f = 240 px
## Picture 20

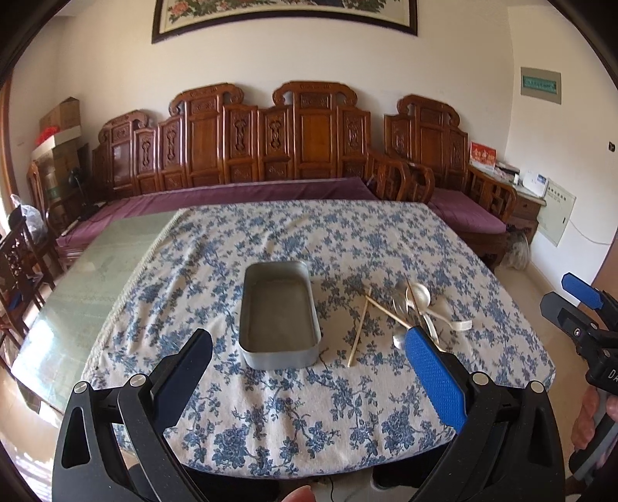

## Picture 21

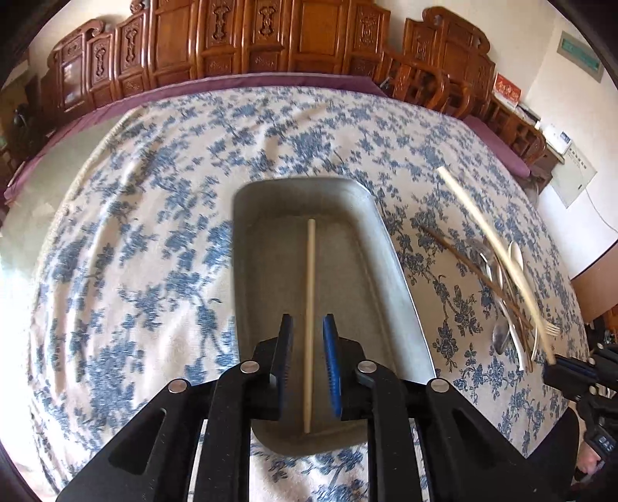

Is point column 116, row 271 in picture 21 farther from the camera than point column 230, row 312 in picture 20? No
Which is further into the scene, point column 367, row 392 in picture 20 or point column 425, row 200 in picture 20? point column 425, row 200 in picture 20
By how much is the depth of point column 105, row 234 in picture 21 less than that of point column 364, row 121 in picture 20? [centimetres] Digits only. 107.7
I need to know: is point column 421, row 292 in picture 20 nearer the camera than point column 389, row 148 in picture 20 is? Yes
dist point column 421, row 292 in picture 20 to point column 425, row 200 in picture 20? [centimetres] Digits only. 69.5
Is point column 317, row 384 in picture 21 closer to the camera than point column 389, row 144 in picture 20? Yes
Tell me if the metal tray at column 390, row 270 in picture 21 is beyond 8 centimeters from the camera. Yes
